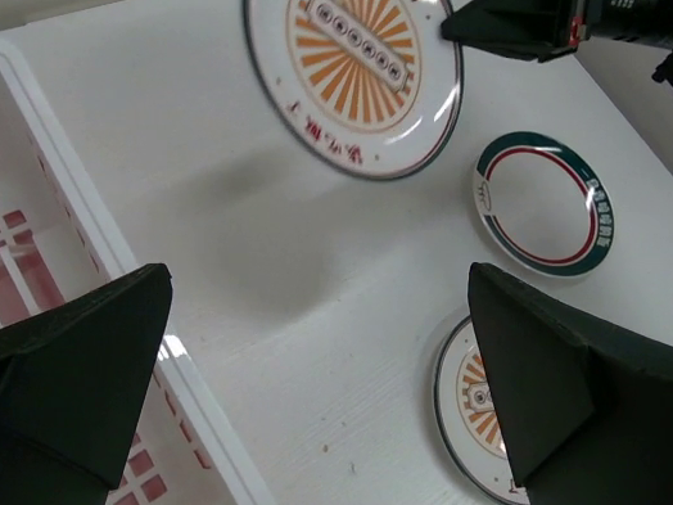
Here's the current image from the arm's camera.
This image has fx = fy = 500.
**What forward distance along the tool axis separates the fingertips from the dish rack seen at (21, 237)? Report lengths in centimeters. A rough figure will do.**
16 cm

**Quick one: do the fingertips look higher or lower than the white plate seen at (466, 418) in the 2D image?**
higher

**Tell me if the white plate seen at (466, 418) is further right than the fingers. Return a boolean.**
true

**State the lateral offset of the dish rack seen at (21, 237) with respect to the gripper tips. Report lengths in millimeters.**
left 246 mm

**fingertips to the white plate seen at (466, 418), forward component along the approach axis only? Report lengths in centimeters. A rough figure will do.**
6 cm

